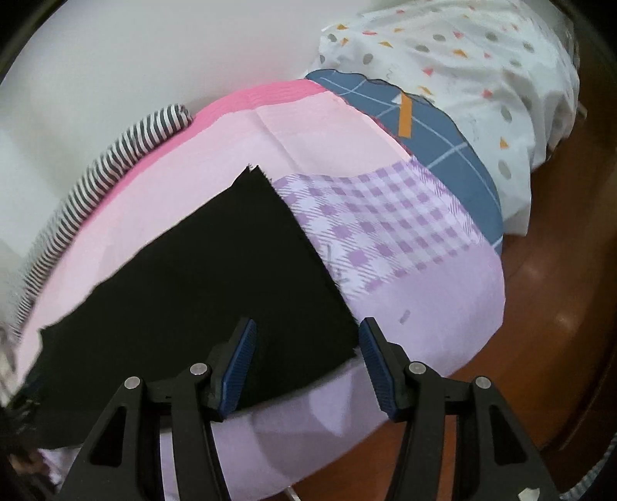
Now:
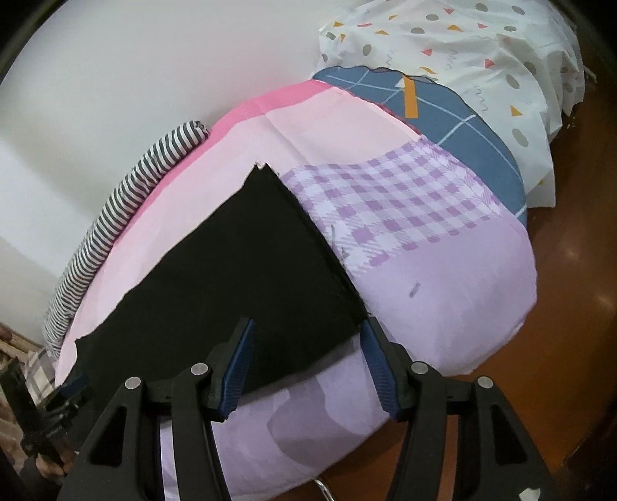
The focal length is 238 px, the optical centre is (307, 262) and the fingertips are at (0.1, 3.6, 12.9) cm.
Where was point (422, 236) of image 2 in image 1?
[410, 262]
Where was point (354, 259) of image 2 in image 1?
[349, 282]
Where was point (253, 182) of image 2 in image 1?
[243, 184]
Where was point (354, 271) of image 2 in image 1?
[349, 294]
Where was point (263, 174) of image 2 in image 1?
[255, 177]
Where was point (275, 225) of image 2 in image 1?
[268, 236]
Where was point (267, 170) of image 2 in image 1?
[259, 174]
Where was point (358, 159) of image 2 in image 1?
[349, 172]
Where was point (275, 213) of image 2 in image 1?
[268, 223]
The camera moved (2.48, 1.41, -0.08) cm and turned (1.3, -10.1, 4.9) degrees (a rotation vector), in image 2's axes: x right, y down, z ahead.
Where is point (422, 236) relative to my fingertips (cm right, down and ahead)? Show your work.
Match in image 1: (410, 262)
Lens distortion: small
With the camera's turn undone = (410, 262) rotated by (-1.3, 10.1, -4.9) degrees = (464, 256)
Shift in x = 464 - 422 = 42 px
Pixels from centre = 464 - 307 = 157 px
Depth = (focal length * move right - pixels from centre * move ahead) / shift = (238 * 2.48 - 157 * (-0.08)) / 42 = (590.24 - (-12.56)) / 42 = 602.8 / 42 = 14.4 cm
Right of the camera: about 7.5 cm
Down from the camera: about -1.7 cm
Offset = (right, down, depth) - fingertips = (7.5, -1.7, 14.4) - (0.1, 3.6, 12.9) = (7.4, -5.3, 1.5) cm
If I closed now, would that point be between the fingertips? no
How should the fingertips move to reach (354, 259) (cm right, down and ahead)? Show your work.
Match in image 1: (349, 282)
Lens distortion: small
With the camera's turn undone = (349, 282) rotated by (-1.3, 10.1, -4.9) degrees = (396, 283)
Shift in x = 396 - 354 = 42 px
Pixels from centre = 396 - 307 = 89 px
Depth = (focal length * move right - pixels from centre * move ahead) / shift = (238 * 2.48 - 89 * (-0.08)) / 42 = (590.24 - (-7.12)) / 42 = 597.36 / 42 = 14.2 cm
Right of the camera = (x - centre x) * depth / focal length = (354 - 307) * 14.2 / 238 = 2.8 cm
Down from the camera = (y - centre y) * depth / focal length = (259 - 262) * 14.2 / 238 = -0.2 cm
Offset = (right, down, depth) - fingertips = (2.8, -0.2, 14.2) - (0.1, 3.6, 12.9) = (2.7, -3.8, 1.3) cm
If I closed now, would that point be between the fingertips? no
